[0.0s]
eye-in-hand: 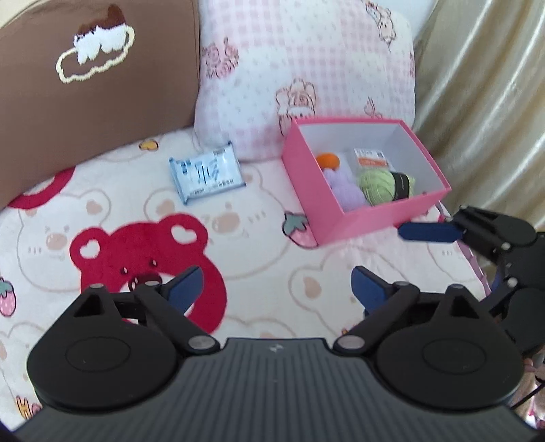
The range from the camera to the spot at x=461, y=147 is 66 cm.
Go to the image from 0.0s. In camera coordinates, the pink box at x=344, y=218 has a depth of 34 cm.
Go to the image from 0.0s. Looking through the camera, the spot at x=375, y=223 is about 42 cm away.
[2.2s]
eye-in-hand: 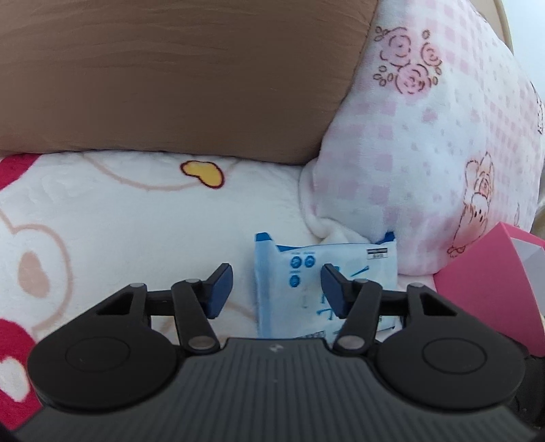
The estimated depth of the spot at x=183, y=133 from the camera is 20 cm.
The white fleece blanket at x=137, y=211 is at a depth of 17 cm.
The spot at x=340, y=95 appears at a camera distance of 21 cm.
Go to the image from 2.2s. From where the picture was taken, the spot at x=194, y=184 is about 20 cm away.
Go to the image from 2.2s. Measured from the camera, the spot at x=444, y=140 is 20 cm away.
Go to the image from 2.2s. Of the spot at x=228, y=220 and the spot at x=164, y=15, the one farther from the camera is the spot at x=228, y=220.
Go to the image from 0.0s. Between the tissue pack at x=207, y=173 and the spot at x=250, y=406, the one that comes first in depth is the spot at x=250, y=406.
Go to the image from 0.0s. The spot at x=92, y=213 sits 36 cm from the camera.
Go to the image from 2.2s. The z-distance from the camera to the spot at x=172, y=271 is 15 cm.
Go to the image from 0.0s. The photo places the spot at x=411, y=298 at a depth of 8 cm.
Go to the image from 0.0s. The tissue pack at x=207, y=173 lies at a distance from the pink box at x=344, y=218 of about 24 cm.
